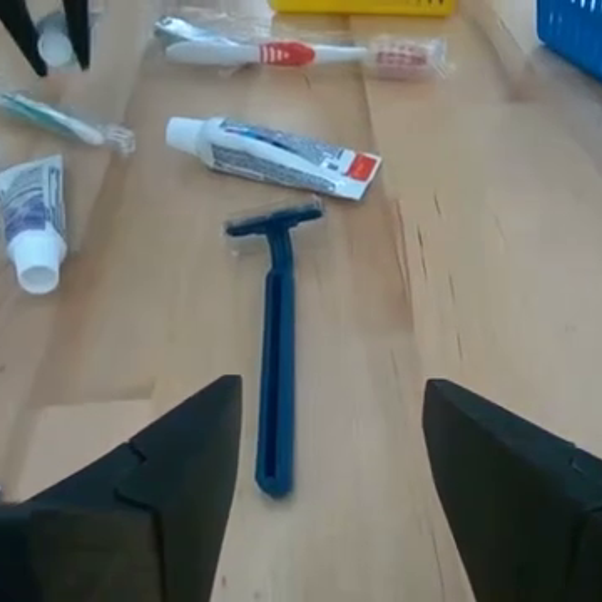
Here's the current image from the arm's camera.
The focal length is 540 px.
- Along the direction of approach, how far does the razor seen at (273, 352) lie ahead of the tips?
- ~7.3 cm
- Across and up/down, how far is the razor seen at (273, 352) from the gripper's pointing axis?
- left by 1.8 cm, then down by 2.5 cm
